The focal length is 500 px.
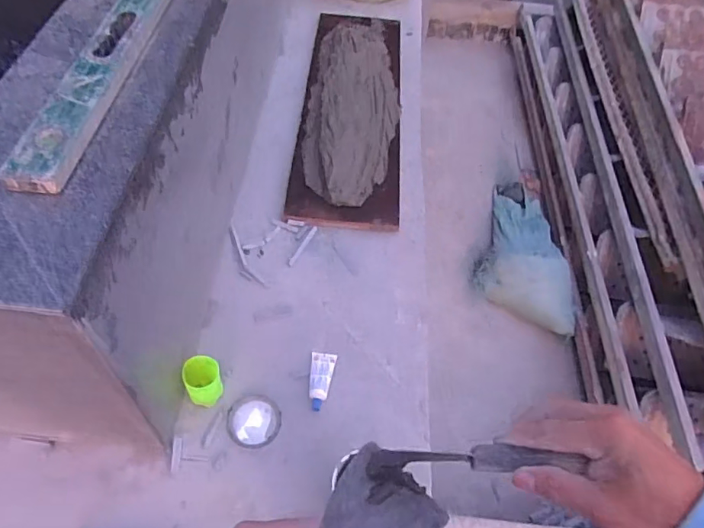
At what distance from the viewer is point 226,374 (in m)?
0.88

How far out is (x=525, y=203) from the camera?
2.25 meters

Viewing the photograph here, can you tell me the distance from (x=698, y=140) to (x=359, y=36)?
1.15 meters

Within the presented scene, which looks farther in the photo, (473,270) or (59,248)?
(473,270)

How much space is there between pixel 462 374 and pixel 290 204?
1.00 metres

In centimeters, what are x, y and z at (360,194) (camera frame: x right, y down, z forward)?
(1.8, -15.9, 114.8)

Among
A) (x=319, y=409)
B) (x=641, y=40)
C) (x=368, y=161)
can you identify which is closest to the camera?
(x=319, y=409)

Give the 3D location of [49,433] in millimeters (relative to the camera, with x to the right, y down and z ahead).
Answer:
(-477, 267, 771)

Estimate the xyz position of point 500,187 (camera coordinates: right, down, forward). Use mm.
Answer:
(690, -357, 2368)

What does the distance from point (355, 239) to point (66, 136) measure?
63.9 centimetres

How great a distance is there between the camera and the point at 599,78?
2.23 m

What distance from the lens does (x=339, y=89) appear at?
133.6 cm

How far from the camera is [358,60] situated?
143.5cm

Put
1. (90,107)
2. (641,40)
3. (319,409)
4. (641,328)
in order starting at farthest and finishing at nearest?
(641,40) → (641,328) → (319,409) → (90,107)

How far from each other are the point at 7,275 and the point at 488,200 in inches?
82.00

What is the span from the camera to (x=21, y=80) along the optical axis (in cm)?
64.3

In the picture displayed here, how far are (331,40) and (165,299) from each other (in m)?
1.12

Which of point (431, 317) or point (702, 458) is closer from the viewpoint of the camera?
point (702, 458)

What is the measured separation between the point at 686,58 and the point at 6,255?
7.630ft

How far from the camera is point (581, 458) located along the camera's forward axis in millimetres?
355

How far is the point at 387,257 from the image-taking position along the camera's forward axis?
1070mm

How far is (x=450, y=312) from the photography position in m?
1.91

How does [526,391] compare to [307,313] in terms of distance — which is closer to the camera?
[307,313]
